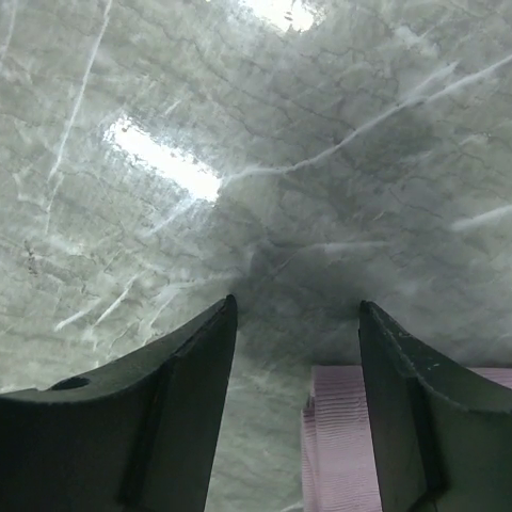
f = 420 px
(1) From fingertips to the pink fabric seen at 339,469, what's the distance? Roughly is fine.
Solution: The fingertips are 3 inches from the pink fabric seen at 339,469.
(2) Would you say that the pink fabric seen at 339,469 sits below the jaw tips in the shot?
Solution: Yes.
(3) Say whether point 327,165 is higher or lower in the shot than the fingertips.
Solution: Point 327,165 is higher in the shot.
